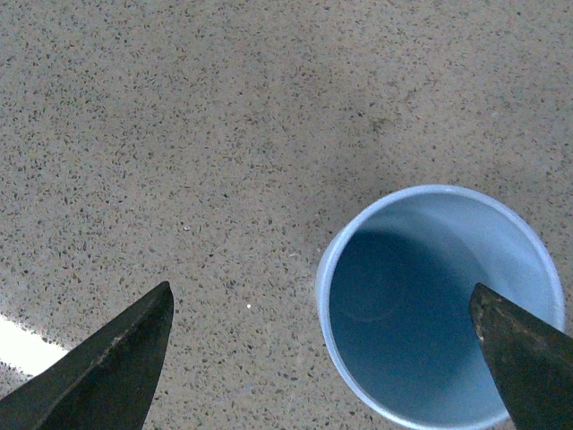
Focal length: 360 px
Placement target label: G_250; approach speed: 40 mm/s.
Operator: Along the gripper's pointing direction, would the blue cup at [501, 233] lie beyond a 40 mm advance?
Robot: no
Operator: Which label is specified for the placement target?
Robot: The label is G_250.
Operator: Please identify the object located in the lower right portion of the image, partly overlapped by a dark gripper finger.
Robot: The object is a blue cup.
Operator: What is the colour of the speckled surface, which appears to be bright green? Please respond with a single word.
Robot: Grey
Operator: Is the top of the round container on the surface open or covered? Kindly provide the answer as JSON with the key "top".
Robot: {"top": "open"}
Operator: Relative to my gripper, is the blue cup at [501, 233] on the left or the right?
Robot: right
